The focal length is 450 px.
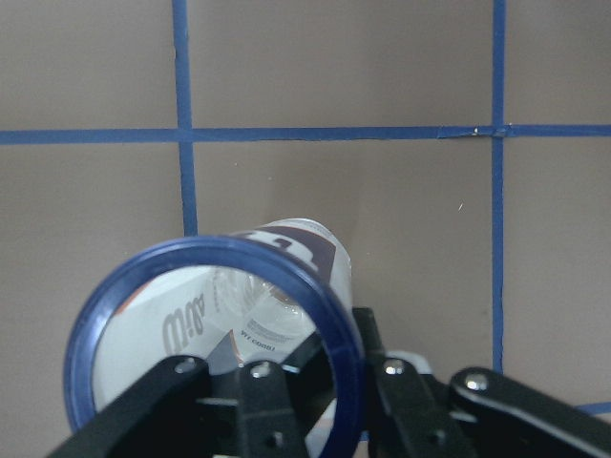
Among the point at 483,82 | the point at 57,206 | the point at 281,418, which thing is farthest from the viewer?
the point at 483,82

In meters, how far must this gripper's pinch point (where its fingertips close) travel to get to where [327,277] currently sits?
0.023

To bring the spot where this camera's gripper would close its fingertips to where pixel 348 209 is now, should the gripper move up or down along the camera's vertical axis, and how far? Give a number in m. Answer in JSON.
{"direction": "up", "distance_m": 0.052}

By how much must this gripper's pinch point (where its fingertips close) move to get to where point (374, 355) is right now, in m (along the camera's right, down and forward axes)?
(0.006, -0.003, -0.036)

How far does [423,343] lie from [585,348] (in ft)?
0.474

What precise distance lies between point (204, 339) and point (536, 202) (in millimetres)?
293

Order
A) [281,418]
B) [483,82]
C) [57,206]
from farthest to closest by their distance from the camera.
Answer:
[483,82] > [57,206] > [281,418]

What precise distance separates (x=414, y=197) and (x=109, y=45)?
24.8 centimetres

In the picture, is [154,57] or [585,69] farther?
[585,69]

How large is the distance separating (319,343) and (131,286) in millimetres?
62

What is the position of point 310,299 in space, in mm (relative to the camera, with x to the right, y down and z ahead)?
(-1, 21, 127)

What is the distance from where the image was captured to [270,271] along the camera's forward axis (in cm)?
13.2

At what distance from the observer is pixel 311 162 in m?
0.336

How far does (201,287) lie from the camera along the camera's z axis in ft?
0.638

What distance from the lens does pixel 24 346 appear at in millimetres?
316

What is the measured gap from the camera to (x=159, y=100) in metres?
0.319

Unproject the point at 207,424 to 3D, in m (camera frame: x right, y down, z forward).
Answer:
(-0.022, 0.041, 0.093)

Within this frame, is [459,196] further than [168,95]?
Yes

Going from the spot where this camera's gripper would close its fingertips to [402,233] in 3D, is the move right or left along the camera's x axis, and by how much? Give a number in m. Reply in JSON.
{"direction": "right", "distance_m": 0.058}

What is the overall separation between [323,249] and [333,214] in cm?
13.4

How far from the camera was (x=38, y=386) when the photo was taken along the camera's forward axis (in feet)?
1.045

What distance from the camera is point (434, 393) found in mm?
106

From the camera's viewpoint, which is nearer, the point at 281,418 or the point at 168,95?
the point at 281,418

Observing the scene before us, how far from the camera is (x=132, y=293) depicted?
14.4cm

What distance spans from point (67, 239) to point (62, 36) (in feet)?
0.463

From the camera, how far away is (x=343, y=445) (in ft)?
0.419

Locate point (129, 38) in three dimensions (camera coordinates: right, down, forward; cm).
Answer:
(-12.9, -13.3, 31.3)
